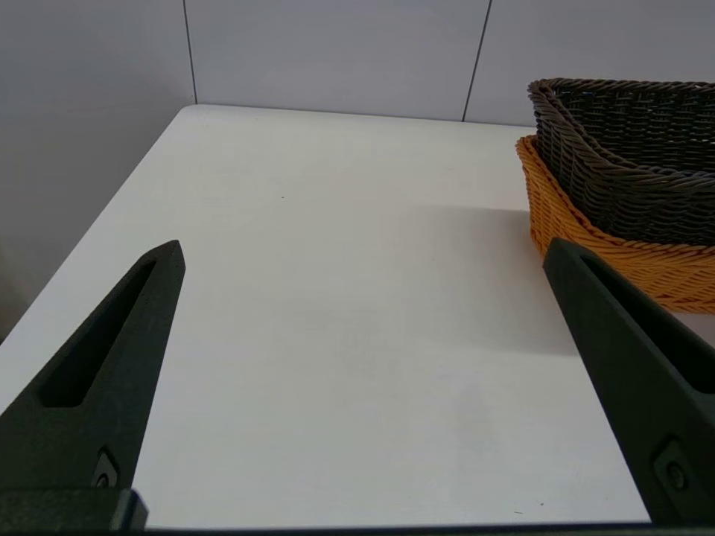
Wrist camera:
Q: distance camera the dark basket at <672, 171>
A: Somewhere near 13.3 inches.
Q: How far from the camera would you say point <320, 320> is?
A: 15.1 inches.
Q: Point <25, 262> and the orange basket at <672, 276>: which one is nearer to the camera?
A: The orange basket at <672, 276> is in front.
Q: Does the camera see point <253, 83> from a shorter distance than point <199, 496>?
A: no
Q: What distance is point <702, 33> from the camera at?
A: About 25.5 inches from the camera.
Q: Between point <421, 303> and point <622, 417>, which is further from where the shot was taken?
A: point <421, 303>
